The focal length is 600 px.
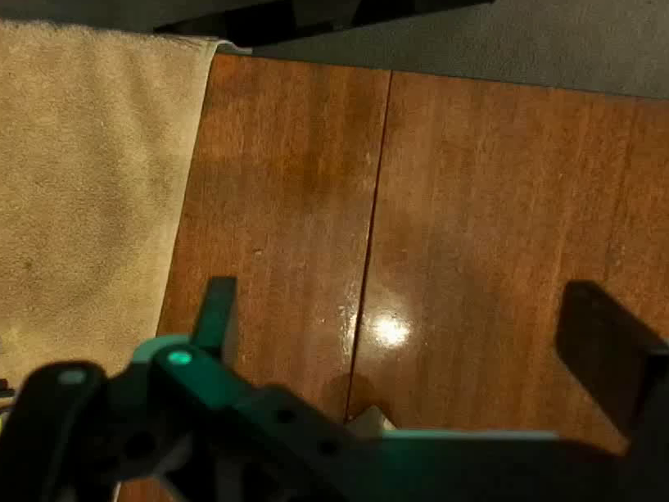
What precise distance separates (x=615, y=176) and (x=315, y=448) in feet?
1.630

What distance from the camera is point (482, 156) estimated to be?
50.6 cm

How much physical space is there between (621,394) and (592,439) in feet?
1.565

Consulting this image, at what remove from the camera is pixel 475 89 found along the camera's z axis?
49.5 cm

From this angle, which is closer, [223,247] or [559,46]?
[223,247]

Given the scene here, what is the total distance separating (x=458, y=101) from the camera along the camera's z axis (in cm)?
49.6

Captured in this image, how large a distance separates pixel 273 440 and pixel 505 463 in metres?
0.035

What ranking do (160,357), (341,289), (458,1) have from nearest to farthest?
(160,357) < (341,289) < (458,1)

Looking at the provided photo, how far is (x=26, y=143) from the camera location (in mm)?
482

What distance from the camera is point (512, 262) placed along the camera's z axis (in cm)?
52.7

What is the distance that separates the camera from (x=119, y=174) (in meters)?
0.492

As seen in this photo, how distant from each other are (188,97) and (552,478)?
0.448 metres

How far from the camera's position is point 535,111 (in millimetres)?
501

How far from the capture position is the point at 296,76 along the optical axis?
0.486 m

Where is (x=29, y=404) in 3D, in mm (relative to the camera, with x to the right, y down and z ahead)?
(-51, 25, 96)

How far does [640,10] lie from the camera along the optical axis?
1.216m

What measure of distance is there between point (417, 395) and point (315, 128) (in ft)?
0.828

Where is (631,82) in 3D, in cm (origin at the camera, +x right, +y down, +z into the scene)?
(58.8, -33.7, 124.5)

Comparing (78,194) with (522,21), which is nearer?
(78,194)

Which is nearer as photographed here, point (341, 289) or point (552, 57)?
point (341, 289)

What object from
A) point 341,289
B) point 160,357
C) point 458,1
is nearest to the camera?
point 160,357

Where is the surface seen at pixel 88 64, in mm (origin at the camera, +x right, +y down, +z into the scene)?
(-201, -153, 471)

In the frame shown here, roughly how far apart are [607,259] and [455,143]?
0.163 metres
